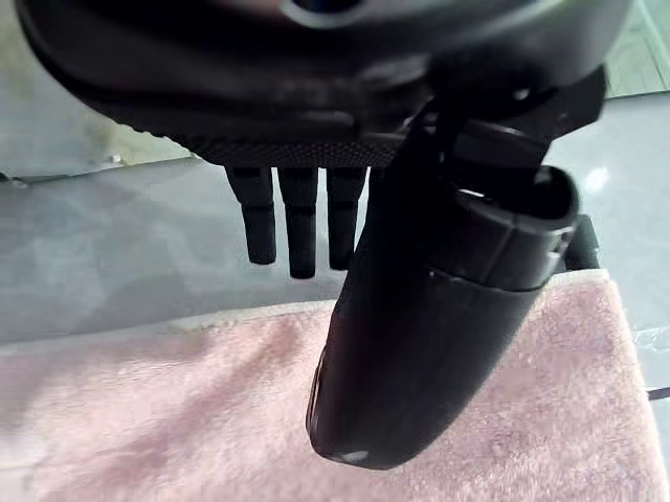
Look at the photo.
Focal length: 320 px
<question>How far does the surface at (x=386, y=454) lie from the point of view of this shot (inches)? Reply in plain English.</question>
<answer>I'd estimate 3.2 in.</answer>
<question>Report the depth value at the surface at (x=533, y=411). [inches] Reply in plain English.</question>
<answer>7.1 in from the camera.</answer>
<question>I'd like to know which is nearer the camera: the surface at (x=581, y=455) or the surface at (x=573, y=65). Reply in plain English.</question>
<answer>The surface at (x=573, y=65) is closer.</answer>
